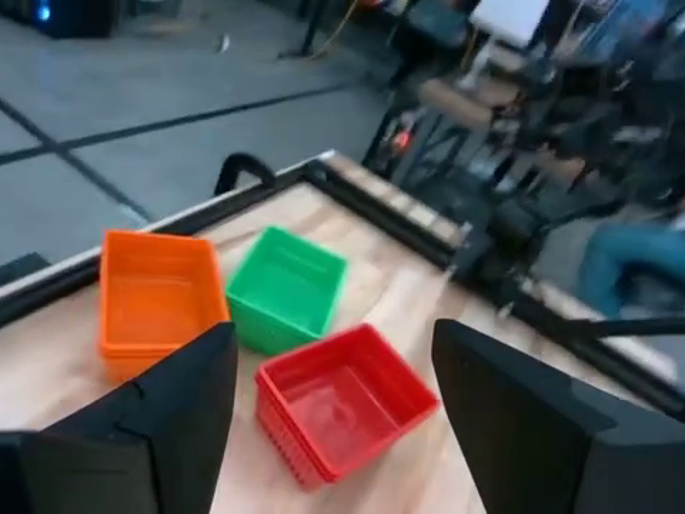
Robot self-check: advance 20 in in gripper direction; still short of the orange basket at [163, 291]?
No.
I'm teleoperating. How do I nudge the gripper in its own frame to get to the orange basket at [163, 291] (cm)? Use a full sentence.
In the gripper's frame, the offset from the fingertips to the orange basket at [163, 291] is 15.5 cm to the left, 15.1 cm down and 37.5 cm forward.
